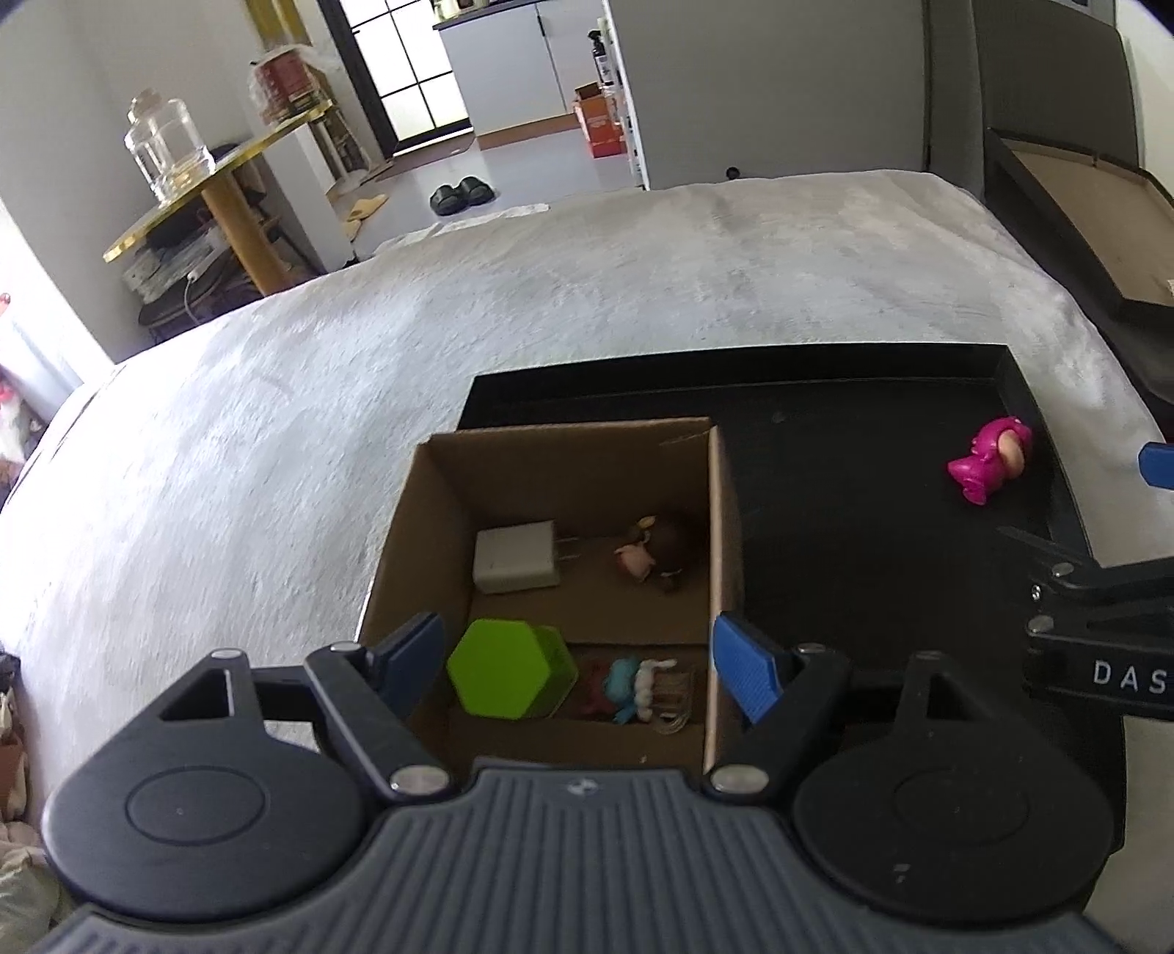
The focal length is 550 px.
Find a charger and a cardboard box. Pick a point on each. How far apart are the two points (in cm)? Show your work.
Charger: at (516, 556), depth: about 28.6 cm
Cardboard box: at (558, 580), depth: about 28.7 cm
Difference across the image: about 2.6 cm
Depth difference = 28.7 - 28.6 = 0.1 cm
Straight-line distance = sqrt(difference across the image^2 + depth difference^2) = sqrt(2.6^2 + 0.1^2) = 2.6 cm
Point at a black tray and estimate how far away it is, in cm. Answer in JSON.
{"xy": [1013, 382], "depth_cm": 27.7}
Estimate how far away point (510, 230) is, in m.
0.612
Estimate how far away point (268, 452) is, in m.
0.460
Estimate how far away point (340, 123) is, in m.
2.268
